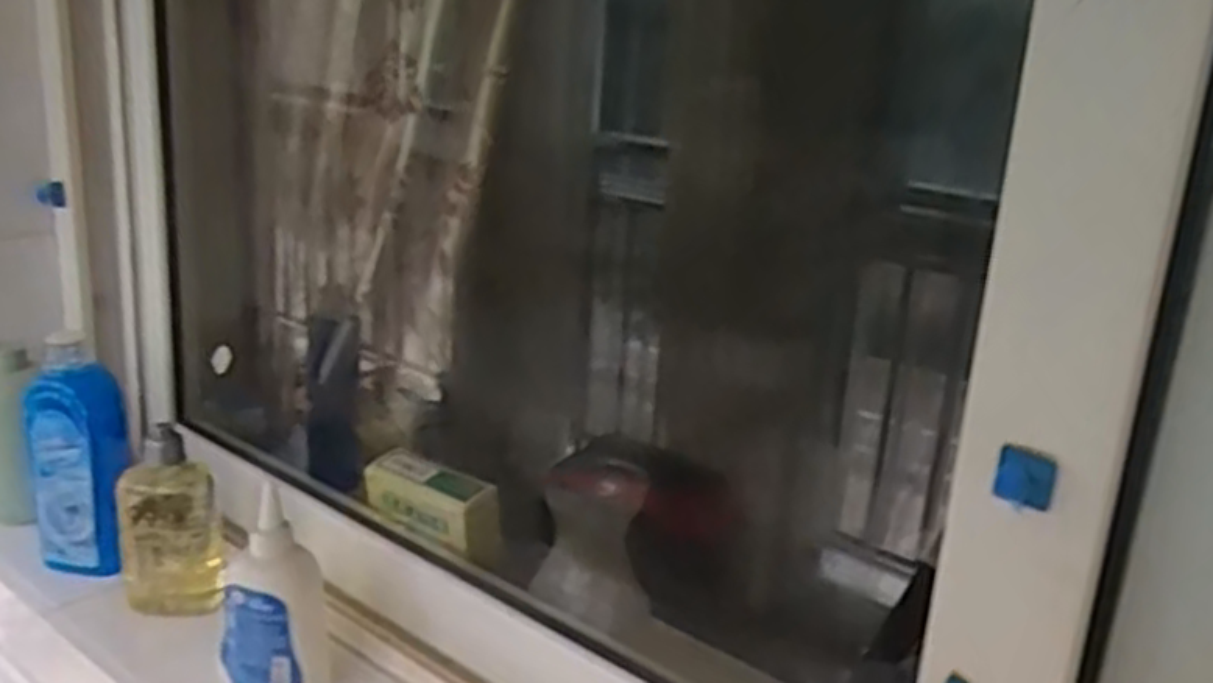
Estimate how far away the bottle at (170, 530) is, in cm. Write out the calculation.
Edges: (161, 422), (178, 615)
Physical size ≈ 14.2 cm
Size in the image = √((178 - 161)² + (615 - 422)²) = 194 px
Focal length ≈ 1070 px
Distance from the camera = focal length · physical size / size in the image = 1070 · 14.2 / 194 = 78.3 cm
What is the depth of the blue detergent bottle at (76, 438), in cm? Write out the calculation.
Edges: (61, 329), (95, 576)
Physical size ≈ 19.0 cm
Size in the image = √((95 - 61)² + (576 - 329)²) = 249 px
Distance from the camera = focal length · physical size / size in the image = 1070 · 19.0 / 249 = 81.6 cm
